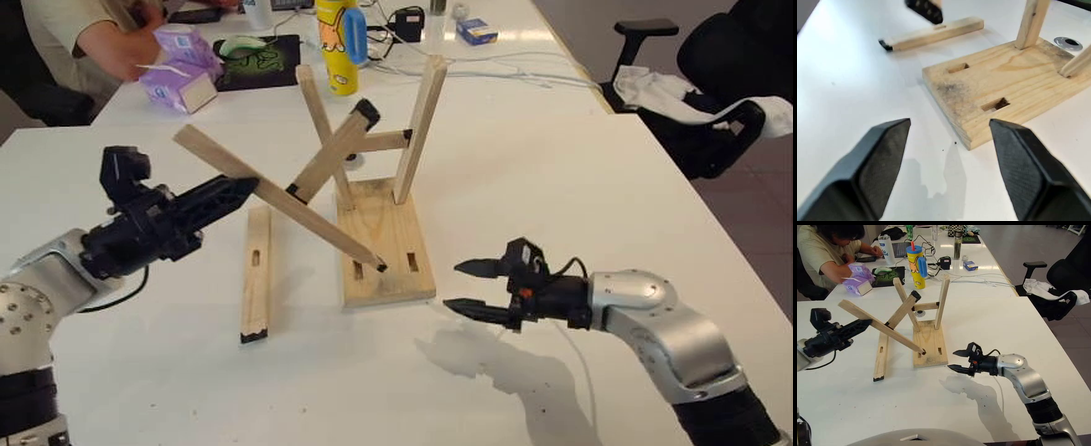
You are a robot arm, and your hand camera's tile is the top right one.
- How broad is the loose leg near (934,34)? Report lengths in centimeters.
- About 3.5 cm, judging by the image.
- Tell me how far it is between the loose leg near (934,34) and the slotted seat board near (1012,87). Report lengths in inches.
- Approximately 8.2 in.
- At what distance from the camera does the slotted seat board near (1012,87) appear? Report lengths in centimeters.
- It's roughly 18.3 cm from the lens.
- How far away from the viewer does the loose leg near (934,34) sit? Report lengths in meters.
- 0.295 m.
